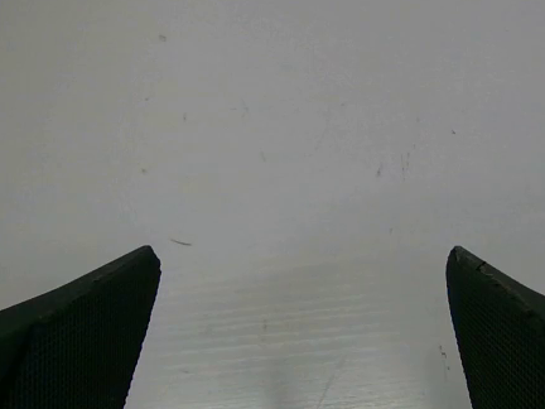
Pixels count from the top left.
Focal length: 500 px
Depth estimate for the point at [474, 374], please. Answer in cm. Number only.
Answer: 11.5
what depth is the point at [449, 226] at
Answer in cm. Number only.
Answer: 24.3
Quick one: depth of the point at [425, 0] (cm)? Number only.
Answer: 32.4
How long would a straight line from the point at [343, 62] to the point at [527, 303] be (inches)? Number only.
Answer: 9.6
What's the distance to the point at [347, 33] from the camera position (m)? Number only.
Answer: 0.323
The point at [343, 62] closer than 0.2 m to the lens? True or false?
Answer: False
